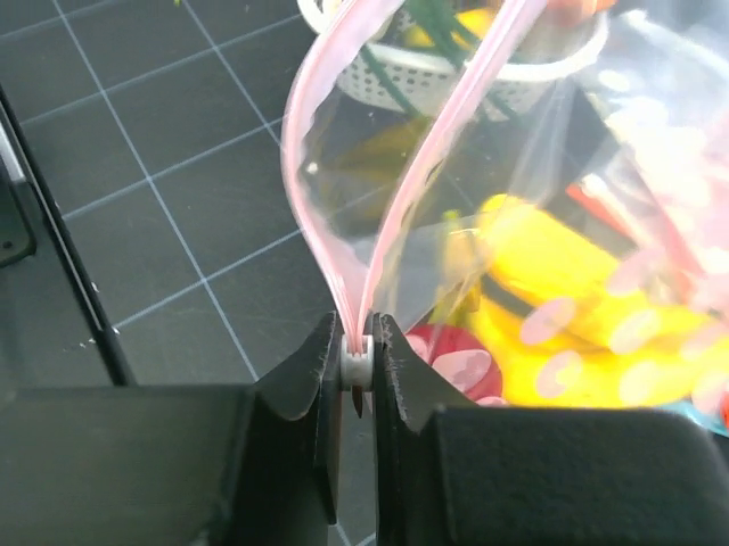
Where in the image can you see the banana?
(557, 263)

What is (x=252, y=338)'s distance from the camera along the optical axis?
0.319 m

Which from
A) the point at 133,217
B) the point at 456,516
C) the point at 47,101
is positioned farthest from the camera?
the point at 47,101

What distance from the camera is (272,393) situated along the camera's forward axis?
7.9 centimetres

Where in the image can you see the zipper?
(294, 134)

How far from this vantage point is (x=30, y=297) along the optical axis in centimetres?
31.7

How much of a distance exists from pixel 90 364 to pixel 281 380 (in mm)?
280

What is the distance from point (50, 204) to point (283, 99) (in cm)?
20.7

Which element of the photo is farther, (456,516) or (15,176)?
(15,176)

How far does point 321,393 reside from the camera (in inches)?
3.19

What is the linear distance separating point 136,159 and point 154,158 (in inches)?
0.58

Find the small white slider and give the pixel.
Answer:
[357, 361]

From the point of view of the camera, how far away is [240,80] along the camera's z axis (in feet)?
1.317

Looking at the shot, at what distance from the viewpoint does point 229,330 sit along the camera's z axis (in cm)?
32.0

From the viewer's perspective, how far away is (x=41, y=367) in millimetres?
300

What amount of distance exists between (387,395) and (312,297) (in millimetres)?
253

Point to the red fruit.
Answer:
(451,360)

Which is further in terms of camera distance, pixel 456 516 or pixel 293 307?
pixel 293 307

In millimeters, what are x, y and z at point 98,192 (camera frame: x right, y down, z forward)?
(-214, -64, 353)

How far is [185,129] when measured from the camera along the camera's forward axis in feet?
1.245

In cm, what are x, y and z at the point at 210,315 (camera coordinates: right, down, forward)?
(-11.3, 3.1, 32.3)
